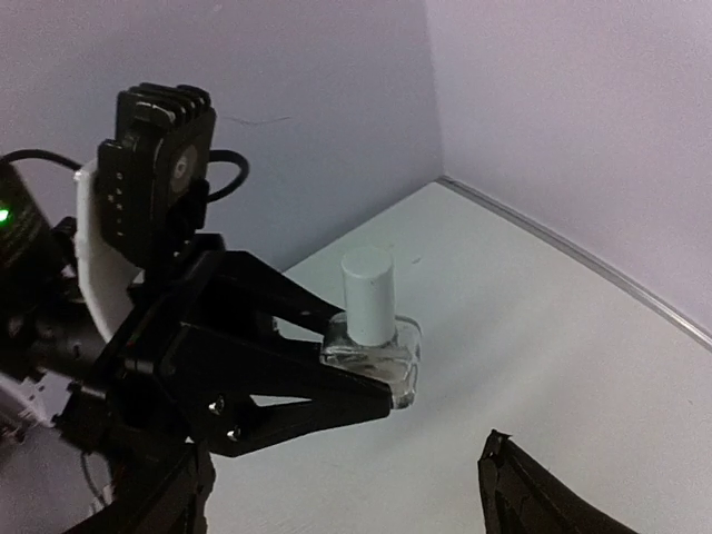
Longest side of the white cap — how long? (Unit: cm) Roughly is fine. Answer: 3 centimeters
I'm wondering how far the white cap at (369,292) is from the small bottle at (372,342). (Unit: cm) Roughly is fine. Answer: 2 centimeters
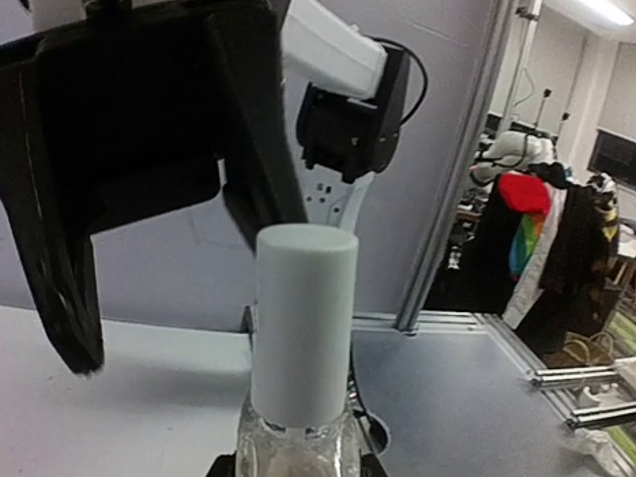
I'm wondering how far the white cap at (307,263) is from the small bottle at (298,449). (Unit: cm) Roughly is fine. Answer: 3 centimeters
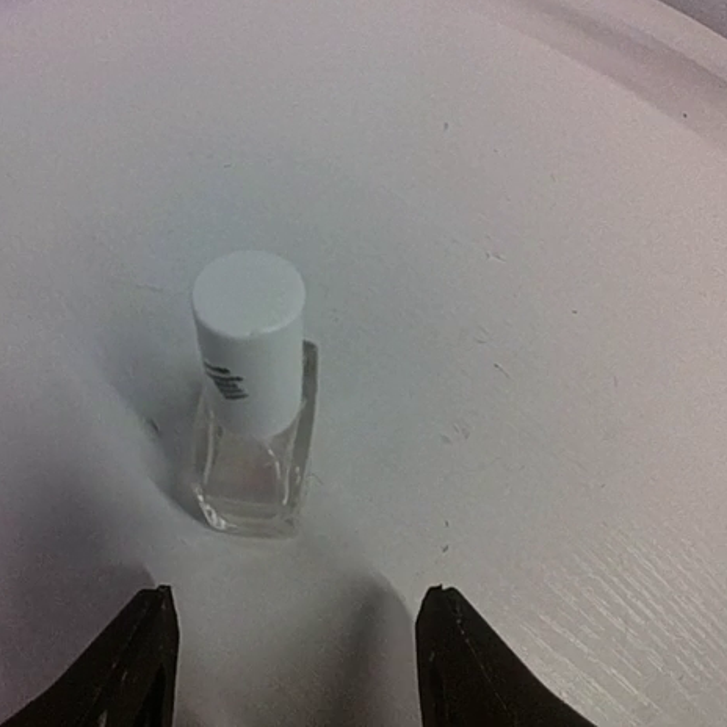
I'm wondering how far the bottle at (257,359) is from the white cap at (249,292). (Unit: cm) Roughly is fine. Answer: 1 centimeter
